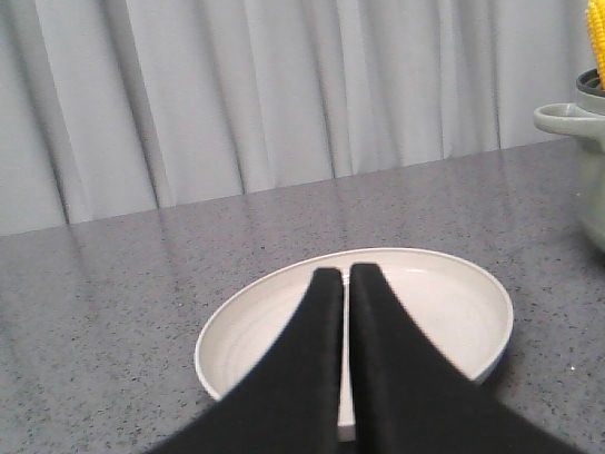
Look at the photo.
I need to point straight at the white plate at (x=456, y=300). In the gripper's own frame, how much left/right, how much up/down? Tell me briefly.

Go 8.1 centimeters to the right and 15.4 centimeters down.

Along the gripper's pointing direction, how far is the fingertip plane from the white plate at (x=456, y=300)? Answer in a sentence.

The remaining forward travel before the fingers are even with the white plate at (x=456, y=300) is 21.5 centimeters.

